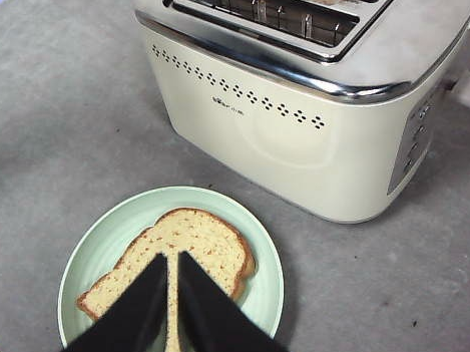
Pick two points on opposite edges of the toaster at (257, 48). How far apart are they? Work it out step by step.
Physical span: about 24.4 cm
Edges: (135, 8), (436, 108)
Apparent span = sqrt((436 - 135)^2 + (108 - 8)^2) = 317 px
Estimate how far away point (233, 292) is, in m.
0.385
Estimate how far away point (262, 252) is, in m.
0.405
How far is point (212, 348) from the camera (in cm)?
7.5
